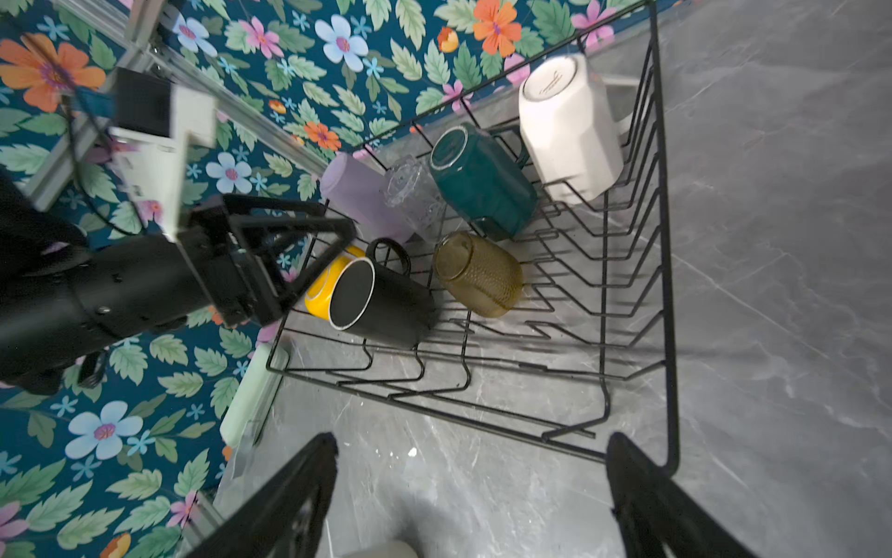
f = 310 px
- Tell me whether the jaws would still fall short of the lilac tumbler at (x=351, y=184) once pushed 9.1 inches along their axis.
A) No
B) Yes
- B
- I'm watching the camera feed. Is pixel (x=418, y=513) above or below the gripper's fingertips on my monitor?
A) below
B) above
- A
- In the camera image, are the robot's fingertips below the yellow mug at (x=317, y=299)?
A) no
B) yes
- B
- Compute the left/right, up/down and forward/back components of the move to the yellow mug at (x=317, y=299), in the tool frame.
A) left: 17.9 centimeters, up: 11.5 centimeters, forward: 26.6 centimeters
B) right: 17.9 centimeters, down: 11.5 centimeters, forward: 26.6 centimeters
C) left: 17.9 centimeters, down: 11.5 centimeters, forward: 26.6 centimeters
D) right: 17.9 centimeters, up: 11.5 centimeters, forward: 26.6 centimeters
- C
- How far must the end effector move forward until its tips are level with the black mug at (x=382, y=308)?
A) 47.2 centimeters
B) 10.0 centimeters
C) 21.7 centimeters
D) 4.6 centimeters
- C
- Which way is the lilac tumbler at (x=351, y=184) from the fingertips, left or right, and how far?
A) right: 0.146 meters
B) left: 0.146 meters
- B
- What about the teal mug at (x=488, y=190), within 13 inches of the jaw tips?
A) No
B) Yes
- B
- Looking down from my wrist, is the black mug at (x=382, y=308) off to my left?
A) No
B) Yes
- B
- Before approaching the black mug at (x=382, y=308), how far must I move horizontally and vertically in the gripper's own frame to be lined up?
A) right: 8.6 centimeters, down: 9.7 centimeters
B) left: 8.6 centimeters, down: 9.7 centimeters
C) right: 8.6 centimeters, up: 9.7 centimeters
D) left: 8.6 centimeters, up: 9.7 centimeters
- B
